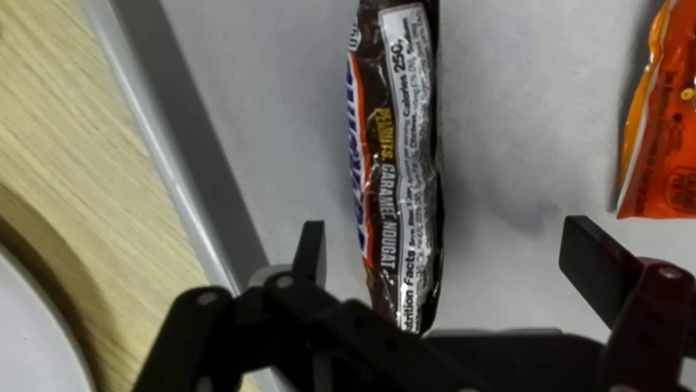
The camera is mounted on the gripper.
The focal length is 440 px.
Estimate the camera's range to the surface at x=396, y=140. Answer in millimeters. Don't use digits. one hundred forty-four millimetres
Which is farther from the spot the photo was taken from, the surface at x=467, y=10 or the surface at x=407, y=356? the surface at x=467, y=10
How far into the scene is the surface at x=625, y=36, counting from the camera, in millimeters? Don't use digits. one hundred fifty millimetres
distance from camera to the surface at x=624, y=71, in millimeters? Don't use digits. one hundred fifty-three millimetres
what depth is the surface at x=427, y=327 at
Answer in millimeters. Don't use digits. one hundred sixty-four millimetres
The surface at x=467, y=10 to the surface at x=396, y=140, how far, in millimeters? Don't use digits. fifty-four millimetres
Say how far the surface at x=625, y=36 is from the surface at x=427, y=327. Answer in millimeters. Don't use digits. one hundred twenty-five millimetres
What's the distance to the surface at x=536, y=354 from the camera position, in millimeters? Don't use digits. eighty-six millimetres
